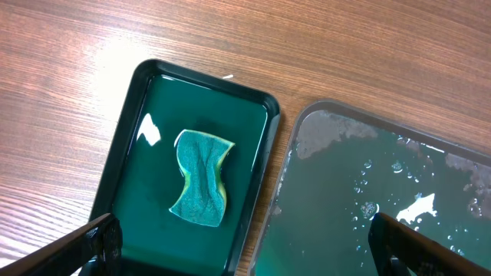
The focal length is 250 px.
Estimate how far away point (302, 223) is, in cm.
35.2
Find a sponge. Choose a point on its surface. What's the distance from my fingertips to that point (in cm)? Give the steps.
Where the fingertips would meet: pixel (244, 226), depth ≈ 9.5 cm
Sponge: pixel (200, 205), depth ≈ 31.0 cm
Ahead = object depth − fingertip depth = 31.0 − 9.5 = 21.5 cm
Right of the fingertips ≈ -5.6 cm
Down from the fingertips ≈ 5.0 cm
Distance = √(ahead² + right² + down²) = √(21.5² + (-5.6)² + 5.0²) = 22.8 cm
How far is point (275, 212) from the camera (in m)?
0.349
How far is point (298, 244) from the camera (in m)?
0.351
